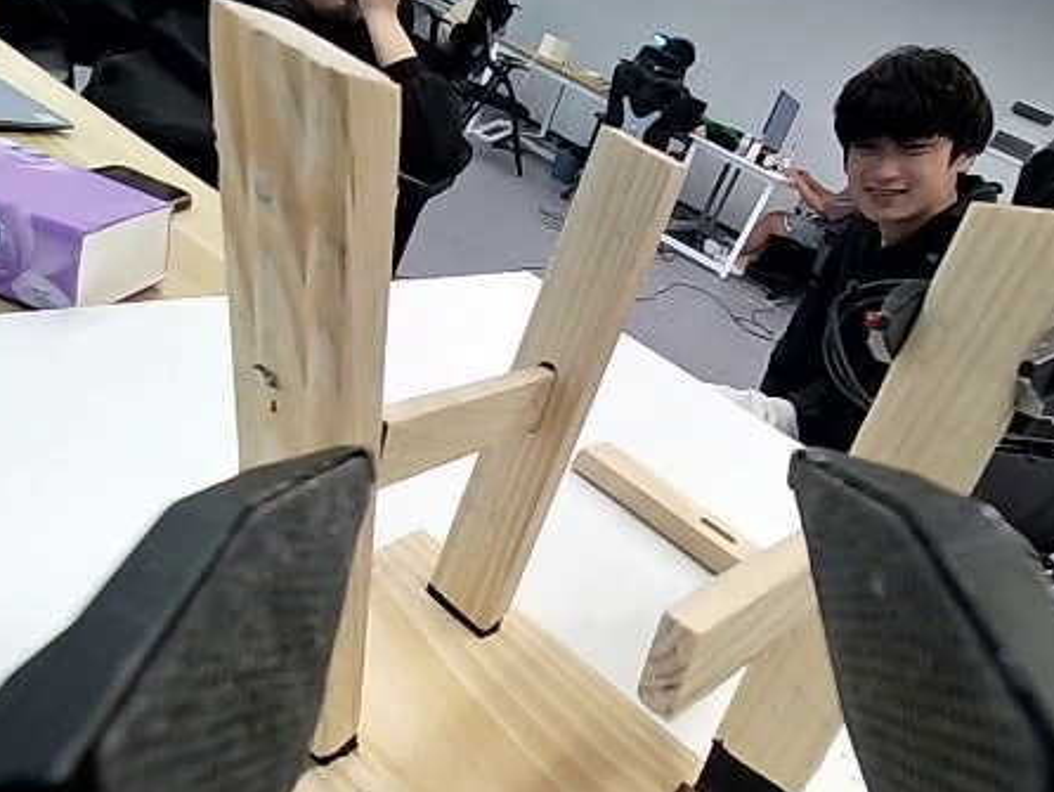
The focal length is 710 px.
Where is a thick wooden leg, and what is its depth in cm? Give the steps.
Pixel: (627, 192)
Edge pixels: (458, 615), (645, 148)
Apparent size = sqrt((645 - 458)^2 + (615 - 148)^2) = 503 px
True size ≈ 21.6 cm
Distance = focal length * true size / apparent size = 710 * 21.6 / 503 = 30.5 cm
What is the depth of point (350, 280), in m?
0.156
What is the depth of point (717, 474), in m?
0.612
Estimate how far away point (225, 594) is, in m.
0.064
